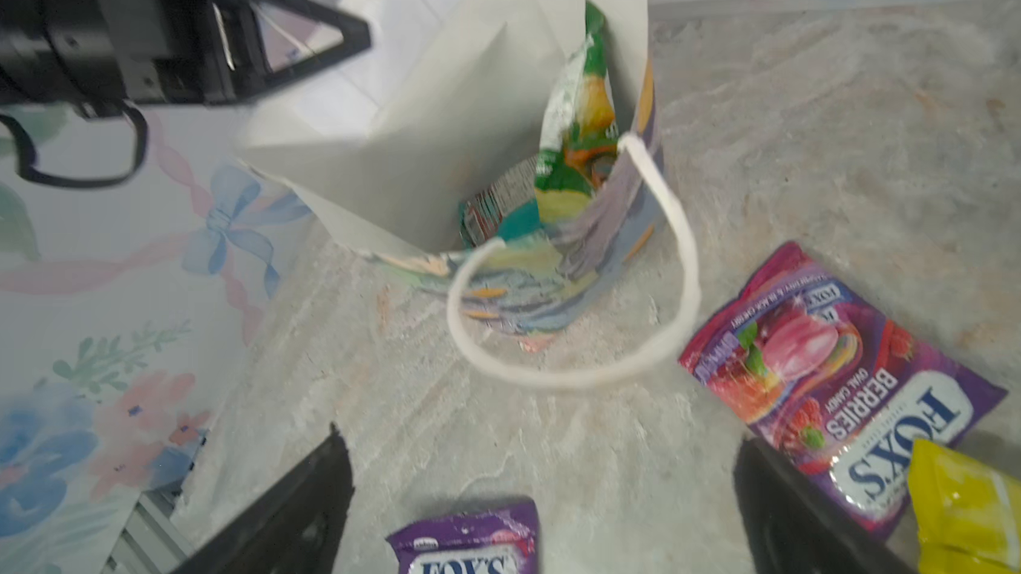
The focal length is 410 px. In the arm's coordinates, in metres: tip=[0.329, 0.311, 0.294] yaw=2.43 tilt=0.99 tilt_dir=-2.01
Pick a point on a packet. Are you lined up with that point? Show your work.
Packet: at (827, 377)
Where the gripper would land if lowered straight down: (673, 449)
Error right in the image ~ 0.113 m
Error up in the image ~ 0.041 m
Image right, in the arm's axes = (cos(yaw), sin(yaw)) = (cos(2.43), sin(2.43)) = (-0.757, 0.653)
Image up, in the arm's axes = (-sin(yaw), cos(yaw)) = (-0.653, -0.757)
Move = error right * image right + error up * image up = 0.113 * (-0.757, 0.653) + 0.041 * (-0.653, -0.757) = (-0.112, 0.043) m
New position = tip + move = (0.329, 0.311) + (-0.112, 0.043) = (0.217, 0.354) m
Distance to move = sqrt((-0.112)**2 + 0.043**2) = 0.120 m
Lined up (within 0.02 m)? 0.120 >= 0.02, so no
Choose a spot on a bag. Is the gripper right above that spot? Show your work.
Bag: at (388, 138)
Where the gripper would land if lowered straight down: (673, 449)
Error right in the image ~ -0.148 m
Error up in the image ~ 0.188 m
Image right, in the arm's axes = (cos(yaw), sin(yaw)) = (cos(2.43), sin(2.43)) = (-0.757, 0.653)
Image up, in the arm's axes = (-sin(yaw), cos(yaw)) = (-0.653, -0.757)
Move = error right * image right + error up * image up = -0.148 * (-0.757, 0.653) + 0.188 * (-0.653, -0.757) = (-0.011, -0.239) m
New position = tip + move = (0.329, 0.311) + (-0.011, -0.239) = (0.318, 0.072) m
Distance to move = sqrt((-0.011)**2 + (-0.239)**2) = 0.239 m
Lined up (within 0.02 m)? 0.239 >= 0.02, so no
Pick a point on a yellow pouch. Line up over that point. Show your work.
Yellow pouch: at (1001, 536)
Where the gripper would land if lowered straight down: (673, 449)
Error right in the image ~ 0.169 m
Error up in the image ~ -0.039 m
Image right, in the arm's axes = (cos(yaw), sin(yaw)) = (cos(2.43), sin(2.43)) = (-0.757, 0.653)
Image up, in the arm's axes = (-sin(yaw), cos(yaw)) = (-0.653, -0.757)
Move = error right * image right + error up * image up = 0.169 * (-0.757, 0.653) + (-0.039) * (-0.653, -0.757) = (-0.102, 0.140) m
New position = tip + move = (0.329, 0.311) + (-0.102, 0.140) = (0.227, 0.451) m
Distance to move = sqrt((-0.102)**2 + 0.140**2) = 0.173 m
Lined up to begin with (within 0.02 m)? 0.173 >= 0.02, so no
